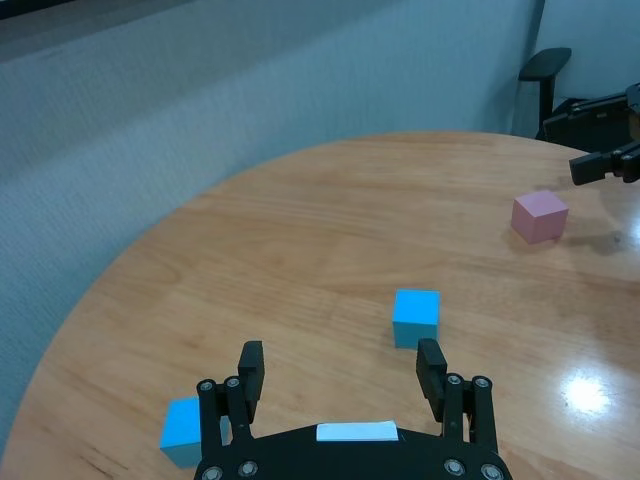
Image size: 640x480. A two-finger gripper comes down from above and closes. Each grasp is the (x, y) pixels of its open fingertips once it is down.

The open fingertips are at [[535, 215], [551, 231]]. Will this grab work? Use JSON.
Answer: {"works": false, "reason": "too_narrow"}

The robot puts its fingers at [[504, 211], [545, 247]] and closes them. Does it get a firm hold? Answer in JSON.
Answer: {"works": true}

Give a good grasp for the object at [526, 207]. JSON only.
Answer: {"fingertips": [[500, 235], [579, 220]]}

